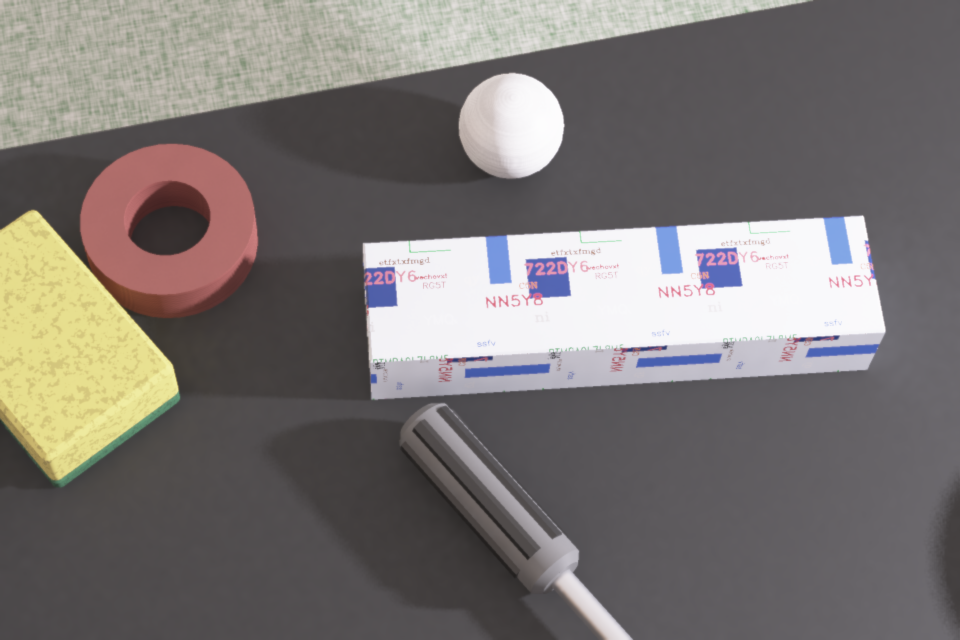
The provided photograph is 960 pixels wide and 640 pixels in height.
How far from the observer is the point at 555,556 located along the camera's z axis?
26.80 inches

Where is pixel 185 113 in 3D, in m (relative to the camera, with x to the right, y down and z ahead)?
(-0.276, -0.193, 1.865)

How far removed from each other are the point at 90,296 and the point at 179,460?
6.7 centimetres

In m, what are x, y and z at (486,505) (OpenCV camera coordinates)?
(0.002, 0.064, 0.688)

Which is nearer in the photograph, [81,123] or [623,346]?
[623,346]

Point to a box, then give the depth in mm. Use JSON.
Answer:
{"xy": [620, 307], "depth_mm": 713}

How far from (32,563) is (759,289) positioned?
276mm

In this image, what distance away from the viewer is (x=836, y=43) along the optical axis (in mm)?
808

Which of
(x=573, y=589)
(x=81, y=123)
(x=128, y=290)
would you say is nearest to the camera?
(x=573, y=589)

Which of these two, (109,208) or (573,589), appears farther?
(109,208)

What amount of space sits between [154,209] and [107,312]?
0.213ft

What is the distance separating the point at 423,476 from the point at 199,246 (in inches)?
4.68

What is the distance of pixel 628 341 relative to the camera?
0.707 m

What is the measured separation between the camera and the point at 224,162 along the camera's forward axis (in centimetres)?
75.1

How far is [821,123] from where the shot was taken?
790 millimetres

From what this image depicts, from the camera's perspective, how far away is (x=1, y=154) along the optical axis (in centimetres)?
77.1

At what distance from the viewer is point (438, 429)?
700 millimetres

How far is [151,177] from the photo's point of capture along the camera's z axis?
2.451 ft
